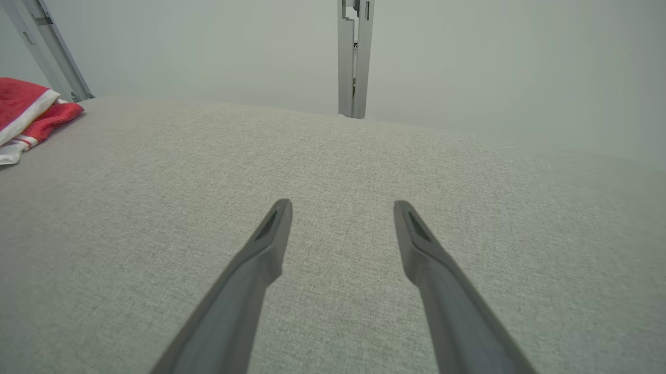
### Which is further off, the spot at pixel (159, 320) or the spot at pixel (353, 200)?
The spot at pixel (353, 200).

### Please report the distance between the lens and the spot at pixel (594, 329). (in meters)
0.150 meters.

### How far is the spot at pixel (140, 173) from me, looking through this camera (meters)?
0.269 meters.

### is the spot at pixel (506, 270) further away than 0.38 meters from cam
No.

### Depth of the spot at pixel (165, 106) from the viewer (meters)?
0.432 meters.

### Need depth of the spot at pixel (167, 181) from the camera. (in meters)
0.258 meters.

